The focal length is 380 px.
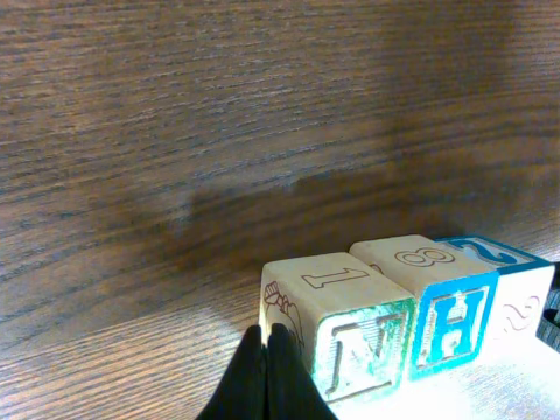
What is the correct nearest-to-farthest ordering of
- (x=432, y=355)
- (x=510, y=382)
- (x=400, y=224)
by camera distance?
1. (x=432, y=355)
2. (x=400, y=224)
3. (x=510, y=382)

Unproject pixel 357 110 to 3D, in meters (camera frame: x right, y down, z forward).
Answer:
(0.022, -0.029, 0.109)

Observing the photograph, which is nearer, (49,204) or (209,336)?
(49,204)

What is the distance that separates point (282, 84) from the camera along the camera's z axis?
0.319 feet

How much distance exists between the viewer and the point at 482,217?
14.7 cm

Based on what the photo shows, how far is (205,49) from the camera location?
0.087m

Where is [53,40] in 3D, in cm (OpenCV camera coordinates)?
(-4.5, -3.4, 7.3)

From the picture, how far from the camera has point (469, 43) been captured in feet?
0.397

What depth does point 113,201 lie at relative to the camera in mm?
86

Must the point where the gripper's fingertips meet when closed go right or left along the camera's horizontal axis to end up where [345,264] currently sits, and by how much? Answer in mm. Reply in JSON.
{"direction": "right", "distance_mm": 23}

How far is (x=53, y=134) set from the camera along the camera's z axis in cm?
7.8

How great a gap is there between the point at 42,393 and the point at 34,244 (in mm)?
39

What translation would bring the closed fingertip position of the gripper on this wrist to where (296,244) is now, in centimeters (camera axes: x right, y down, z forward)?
(0.8, -2.4, 1.7)

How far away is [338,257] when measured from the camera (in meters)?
0.116

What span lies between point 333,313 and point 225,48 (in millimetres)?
66

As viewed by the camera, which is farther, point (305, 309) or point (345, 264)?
point (345, 264)

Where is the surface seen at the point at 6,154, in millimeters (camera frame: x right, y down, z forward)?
(-56, -11, 75)

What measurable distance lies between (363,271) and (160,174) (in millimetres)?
61

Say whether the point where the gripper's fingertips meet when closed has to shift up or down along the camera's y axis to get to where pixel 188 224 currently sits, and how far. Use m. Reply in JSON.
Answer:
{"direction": "up", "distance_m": 0.030}

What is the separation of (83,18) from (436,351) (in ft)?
0.388

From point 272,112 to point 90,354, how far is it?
7.7cm

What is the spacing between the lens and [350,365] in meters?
0.091

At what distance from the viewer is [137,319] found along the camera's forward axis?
0.097 meters

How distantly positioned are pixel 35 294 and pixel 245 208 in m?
0.053

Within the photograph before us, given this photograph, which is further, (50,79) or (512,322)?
(512,322)

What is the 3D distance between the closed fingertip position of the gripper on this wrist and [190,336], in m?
0.024

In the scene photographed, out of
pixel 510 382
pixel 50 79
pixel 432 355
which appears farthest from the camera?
pixel 510 382
